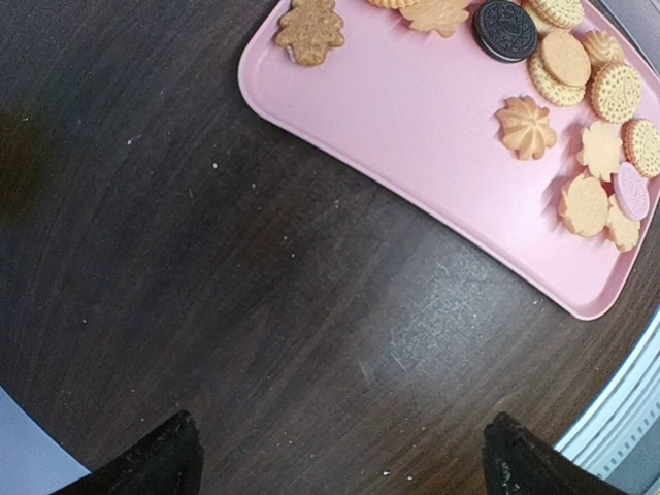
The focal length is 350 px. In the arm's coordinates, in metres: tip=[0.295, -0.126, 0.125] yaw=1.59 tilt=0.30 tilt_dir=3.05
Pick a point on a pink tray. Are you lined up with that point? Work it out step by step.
Pink tray: pixel (402, 102)
Spot straight below the gripper: (336, 320)
Offset right in the image ≈ 0.040 m
Offset up in the image ≈ 0.131 m
Image right, in the arm's axes = (cos(yaw), sin(yaw)) = (cos(1.59), sin(1.59)) = (-0.019, 1.000)
Image up, in the arm's axes = (-sin(yaw), cos(yaw)) = (-1.000, -0.019)
Move = offset right · image right + offset up · image up = 0.040 · (-0.019, 1.000) + 0.131 · (-1.000, -0.019) = (-0.132, 0.038) m
Goal = tip + move = (0.295, -0.126) + (-0.132, 0.038) = (0.163, -0.088) m
Distance to move = √((-0.132)² + 0.038²) = 0.137 m
Lined up (within 0.02 m)? 0.137 ≥ 0.02, so no
